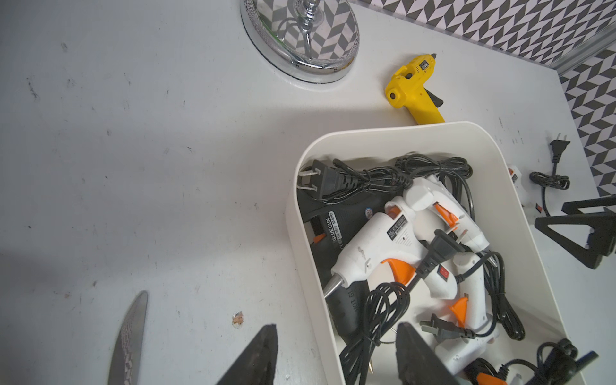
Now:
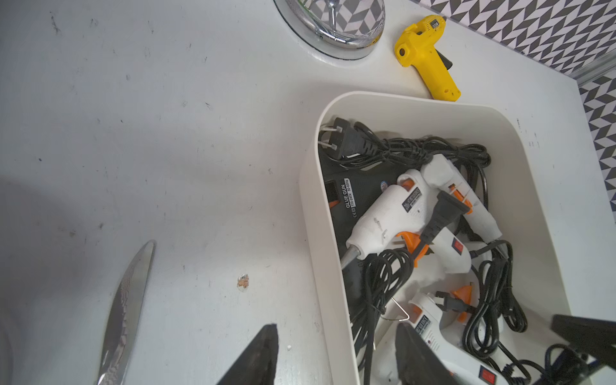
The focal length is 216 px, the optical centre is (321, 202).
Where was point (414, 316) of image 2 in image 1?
hidden
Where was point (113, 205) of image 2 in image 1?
[104, 261]
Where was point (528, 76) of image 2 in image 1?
[508, 72]
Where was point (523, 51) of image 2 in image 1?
[501, 47]
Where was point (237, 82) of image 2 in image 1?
[217, 121]
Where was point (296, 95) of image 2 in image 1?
[276, 125]
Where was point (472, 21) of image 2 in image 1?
[448, 25]
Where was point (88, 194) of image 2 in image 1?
[79, 254]
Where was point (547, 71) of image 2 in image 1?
[527, 65]
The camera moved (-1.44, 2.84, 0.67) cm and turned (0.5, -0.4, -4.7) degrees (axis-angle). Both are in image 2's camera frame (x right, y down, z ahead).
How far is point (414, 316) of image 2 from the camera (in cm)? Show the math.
Match in image 1: hidden, so can't triangulate
Estimated depth: about 21.8 cm
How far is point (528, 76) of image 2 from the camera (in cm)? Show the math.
Match in image 1: (508, 72)
Lens distortion: small, but non-square pixels can throw off triangulation
Estimated depth: about 48.6 cm
